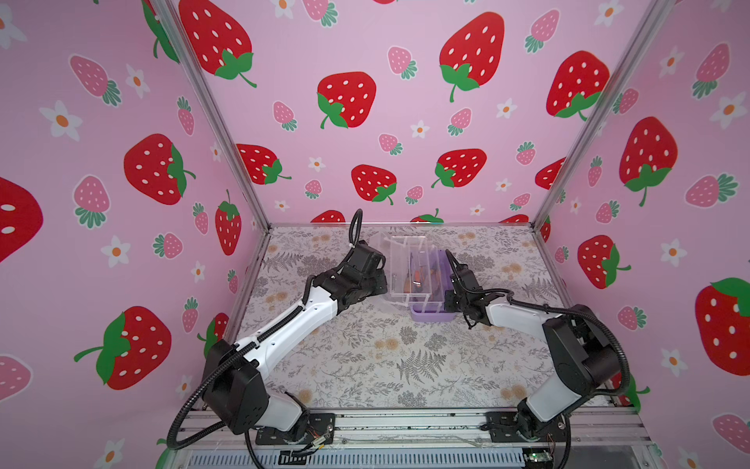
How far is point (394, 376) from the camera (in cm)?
84.7
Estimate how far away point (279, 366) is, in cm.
86.6
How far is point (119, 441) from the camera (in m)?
0.59
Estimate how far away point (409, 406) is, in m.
0.80
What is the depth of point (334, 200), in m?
1.19
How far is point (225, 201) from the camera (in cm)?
99.1
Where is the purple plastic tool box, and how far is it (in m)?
(429, 265), 0.912 m
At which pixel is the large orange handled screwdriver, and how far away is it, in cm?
(418, 287), 91.2 cm
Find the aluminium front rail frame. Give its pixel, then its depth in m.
(402, 433), 0.752 m
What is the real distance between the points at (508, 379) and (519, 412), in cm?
16.5
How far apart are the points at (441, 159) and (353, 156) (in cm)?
32.3
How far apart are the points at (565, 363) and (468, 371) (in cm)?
40.3
